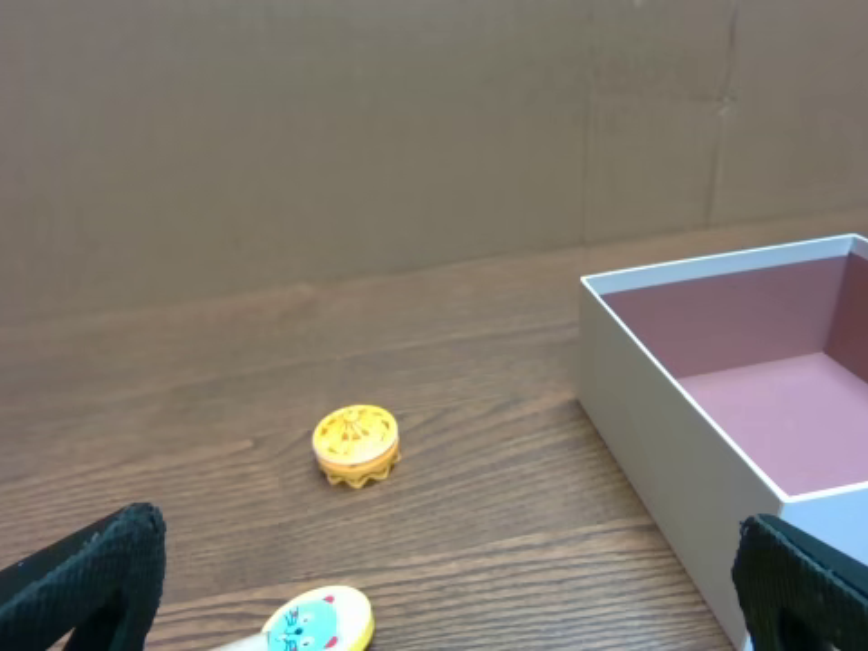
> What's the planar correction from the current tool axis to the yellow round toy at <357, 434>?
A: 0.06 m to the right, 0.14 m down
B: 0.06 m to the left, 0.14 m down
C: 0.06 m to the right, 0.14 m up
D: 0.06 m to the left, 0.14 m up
B
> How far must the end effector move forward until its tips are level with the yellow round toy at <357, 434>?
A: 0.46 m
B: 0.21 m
B
